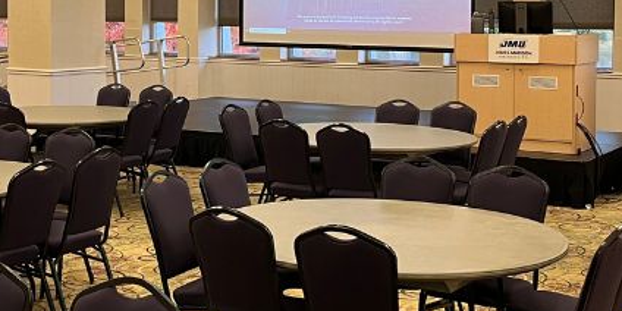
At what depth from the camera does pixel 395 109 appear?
10138 millimetres

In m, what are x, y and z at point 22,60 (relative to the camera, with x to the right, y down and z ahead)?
(-3.29, -1.08, 13.88)

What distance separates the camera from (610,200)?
35.4ft

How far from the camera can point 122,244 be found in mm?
8441

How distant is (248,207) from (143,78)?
41.4 feet

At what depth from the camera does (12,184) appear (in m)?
5.49

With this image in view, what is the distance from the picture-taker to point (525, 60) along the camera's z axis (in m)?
10.7

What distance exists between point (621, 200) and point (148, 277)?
501 cm

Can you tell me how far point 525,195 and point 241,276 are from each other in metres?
1.85

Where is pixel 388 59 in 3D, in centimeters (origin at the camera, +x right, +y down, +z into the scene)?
(103, -130, 1675)

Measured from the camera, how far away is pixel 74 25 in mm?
13963

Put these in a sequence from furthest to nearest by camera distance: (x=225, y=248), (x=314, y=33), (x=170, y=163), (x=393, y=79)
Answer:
(x=393, y=79) > (x=314, y=33) > (x=170, y=163) > (x=225, y=248)

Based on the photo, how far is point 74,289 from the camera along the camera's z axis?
6999 millimetres

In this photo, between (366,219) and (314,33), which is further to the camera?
(314,33)

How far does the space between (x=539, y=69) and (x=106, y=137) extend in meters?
3.73

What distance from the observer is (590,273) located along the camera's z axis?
4.07 meters

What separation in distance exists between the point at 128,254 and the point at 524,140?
14.0 ft

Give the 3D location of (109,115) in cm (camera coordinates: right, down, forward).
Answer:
(-169, -34, 1021)

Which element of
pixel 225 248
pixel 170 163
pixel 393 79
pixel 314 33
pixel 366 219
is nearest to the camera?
pixel 225 248

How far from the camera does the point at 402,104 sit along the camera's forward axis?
33.4 feet

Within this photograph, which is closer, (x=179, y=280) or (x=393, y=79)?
(x=179, y=280)

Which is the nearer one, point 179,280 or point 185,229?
point 185,229

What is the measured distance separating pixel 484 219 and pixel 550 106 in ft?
18.0
